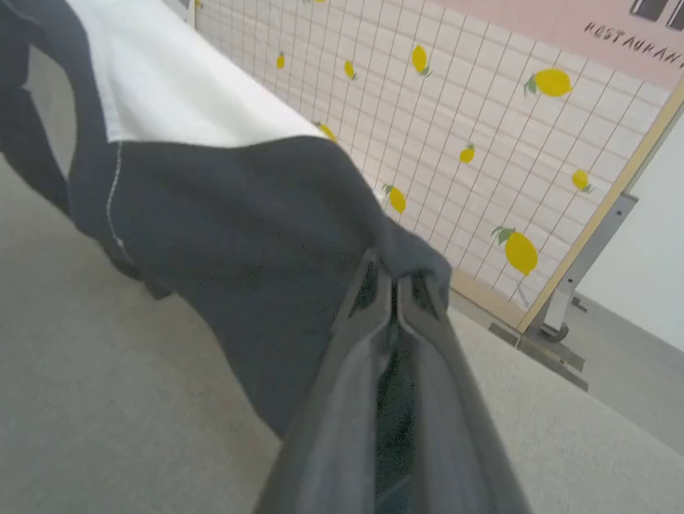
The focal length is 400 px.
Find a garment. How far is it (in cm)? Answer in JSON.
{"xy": [217, 190], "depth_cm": 13.8}
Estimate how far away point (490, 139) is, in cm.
86.5
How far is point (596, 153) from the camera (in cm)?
75.8
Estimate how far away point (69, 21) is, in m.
0.148
